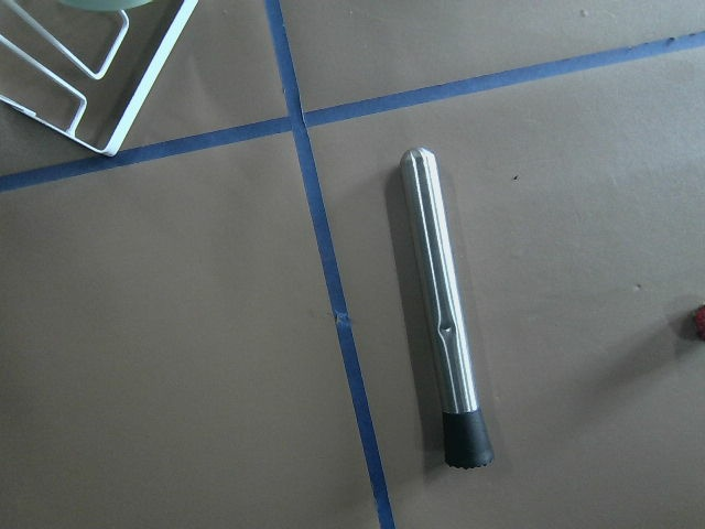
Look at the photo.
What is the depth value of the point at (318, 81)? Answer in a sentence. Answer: I'd say 13.4in.
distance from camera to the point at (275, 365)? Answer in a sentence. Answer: It's roughly 13.5in from the lens.
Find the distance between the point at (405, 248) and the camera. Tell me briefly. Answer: Somewhere near 13.7in.
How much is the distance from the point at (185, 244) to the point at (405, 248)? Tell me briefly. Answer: Somewhere around 5.8in.
